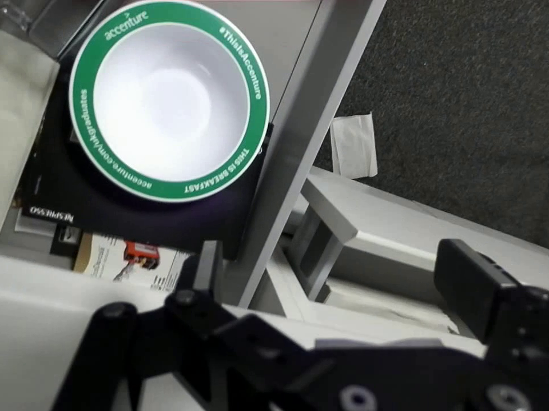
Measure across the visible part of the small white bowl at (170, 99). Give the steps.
True size ≈ 16.5 cm
Edges: (70, 101), (269, 101)
Size in pixels = 269 - 70 = 199 px
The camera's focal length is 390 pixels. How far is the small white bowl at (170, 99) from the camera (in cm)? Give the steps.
Distance = focal length × true size / size in pixels = 390 × 16.5 / 199 = 32.3 cm
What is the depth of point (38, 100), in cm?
34.1
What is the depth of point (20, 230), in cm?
39.9
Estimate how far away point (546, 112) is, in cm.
129.4
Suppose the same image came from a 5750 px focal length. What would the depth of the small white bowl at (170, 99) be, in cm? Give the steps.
Distance = focal length × true size / size in pixels = 5750 × 16.5 / 199 = 476.8 cm
